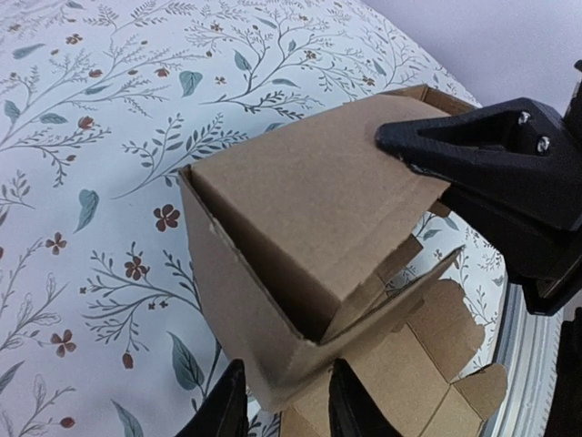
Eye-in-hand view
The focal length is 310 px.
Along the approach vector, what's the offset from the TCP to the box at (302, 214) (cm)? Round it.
1 cm
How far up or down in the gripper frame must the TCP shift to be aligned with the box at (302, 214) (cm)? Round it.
up 5 cm
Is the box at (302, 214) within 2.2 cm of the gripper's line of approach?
no
